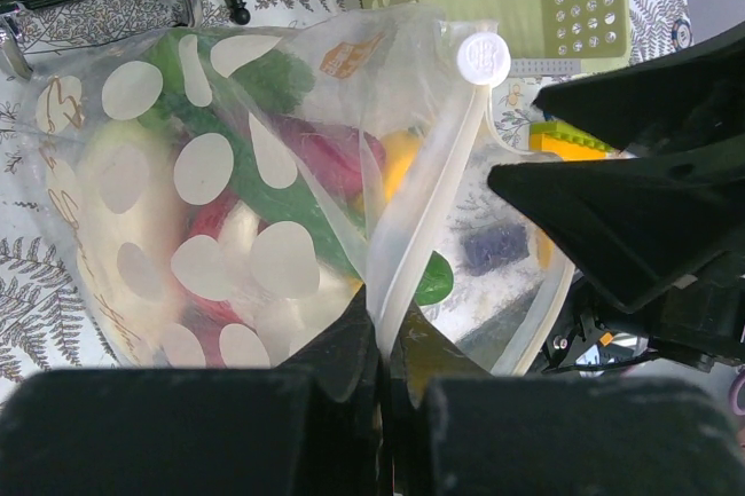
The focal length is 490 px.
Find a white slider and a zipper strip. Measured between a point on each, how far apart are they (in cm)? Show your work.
White slider: at (483, 57), depth: about 13.7 cm
Zipper strip: at (433, 181), depth: about 12.2 cm
Offset across the image: about 3.9 cm
Depth offset = 13.7 - 12.2 = 1.5 cm
Total distance = sqrt(offset across the image^2 + depth offset^2) = sqrt(3.9^2 + 1.5^2) = 4.2 cm
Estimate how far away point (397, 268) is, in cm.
11.4
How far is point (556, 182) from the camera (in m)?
0.192
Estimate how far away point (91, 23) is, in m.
0.274
